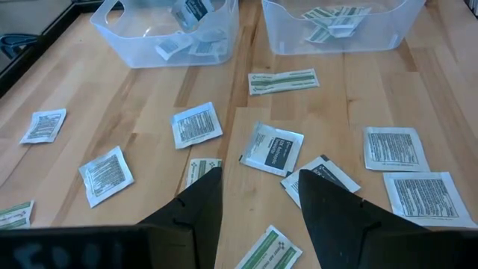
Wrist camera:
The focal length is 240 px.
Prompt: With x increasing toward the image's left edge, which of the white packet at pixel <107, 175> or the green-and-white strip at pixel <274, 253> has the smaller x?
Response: The green-and-white strip.

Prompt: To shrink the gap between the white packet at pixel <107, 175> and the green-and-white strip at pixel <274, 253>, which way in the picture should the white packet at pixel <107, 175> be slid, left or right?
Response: Right.

